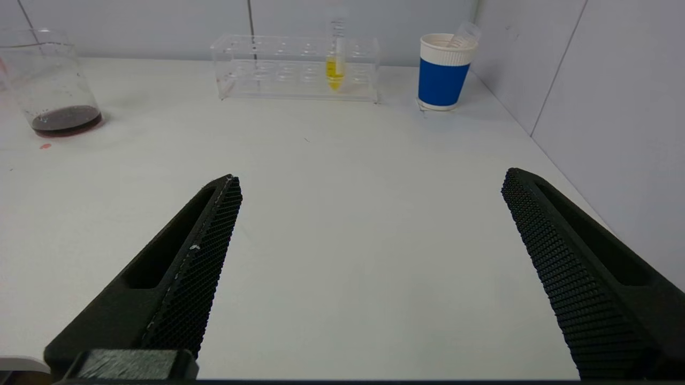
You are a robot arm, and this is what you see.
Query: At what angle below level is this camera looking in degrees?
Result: 38
